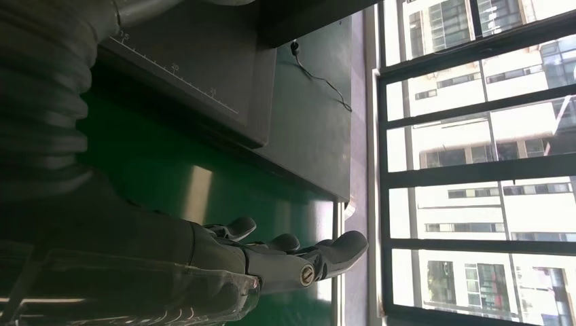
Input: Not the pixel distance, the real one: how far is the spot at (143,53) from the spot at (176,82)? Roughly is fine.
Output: The distance is about 4 centimeters.
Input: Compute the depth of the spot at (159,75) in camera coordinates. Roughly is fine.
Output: Depth: 26 centimeters.
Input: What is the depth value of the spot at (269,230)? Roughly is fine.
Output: It's about 48 centimeters away.
